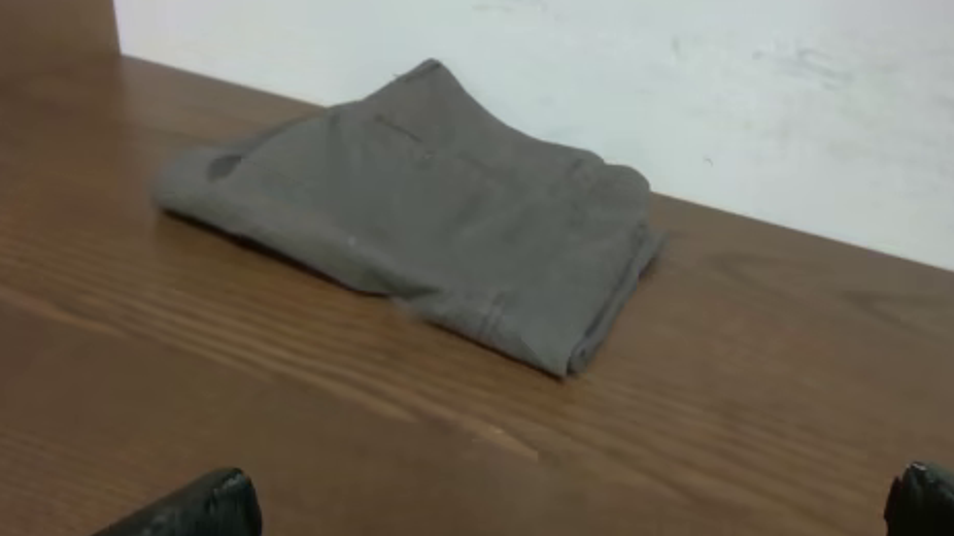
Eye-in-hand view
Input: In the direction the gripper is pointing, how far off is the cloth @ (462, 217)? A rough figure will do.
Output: Around 34 centimeters forward.
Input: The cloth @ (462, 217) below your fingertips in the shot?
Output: No.
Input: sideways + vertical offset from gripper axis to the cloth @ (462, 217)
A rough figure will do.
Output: It's 7 centimeters to the left and 9 centimeters down.
